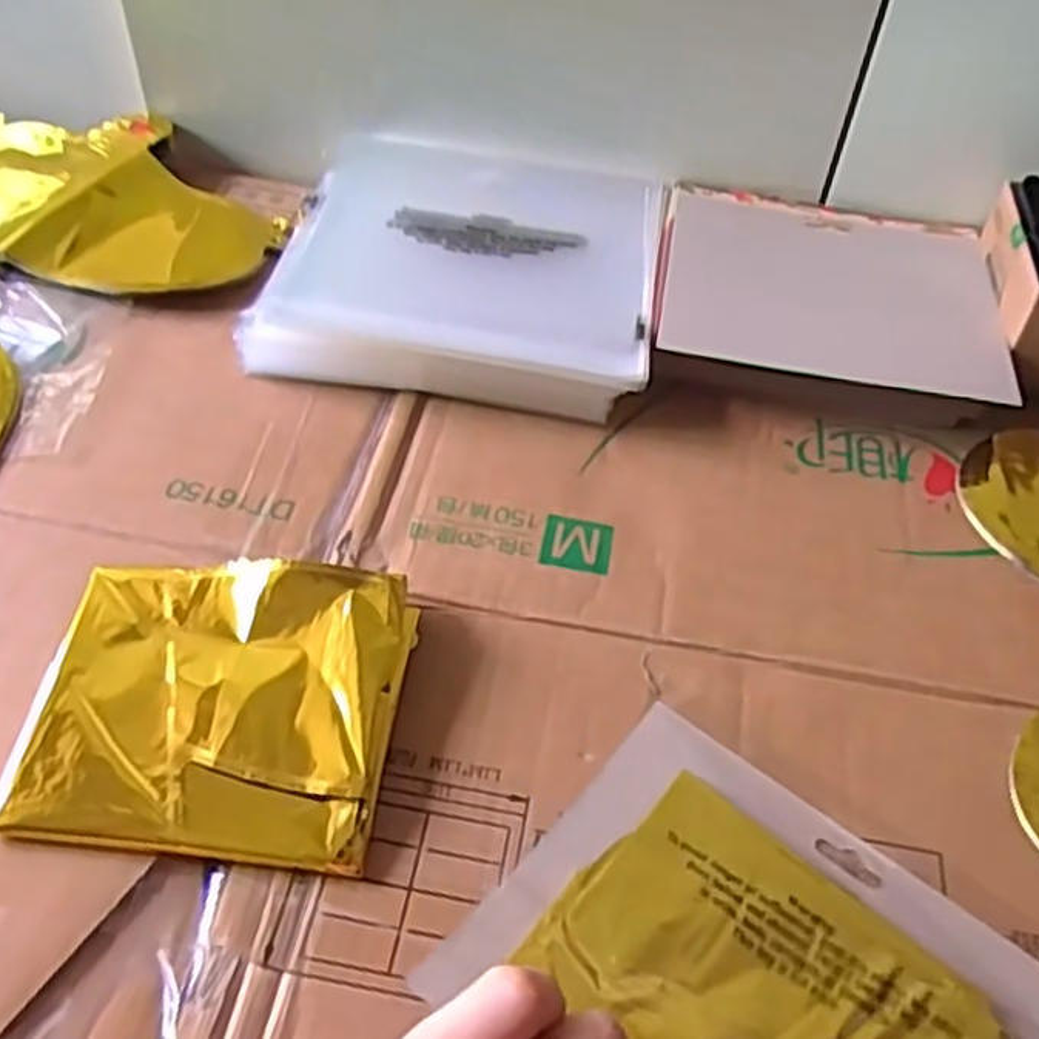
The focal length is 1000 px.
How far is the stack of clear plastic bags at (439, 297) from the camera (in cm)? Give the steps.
Endpoints: (247, 308), (651, 363)
Real size ≈ 24.9 cm
Apparent size = √((651 - 247)² + (363 - 308)²) = 408 px
Distance = focal length · real size / apparent size = 1000 · 24.9 / 408 = 61.0 cm
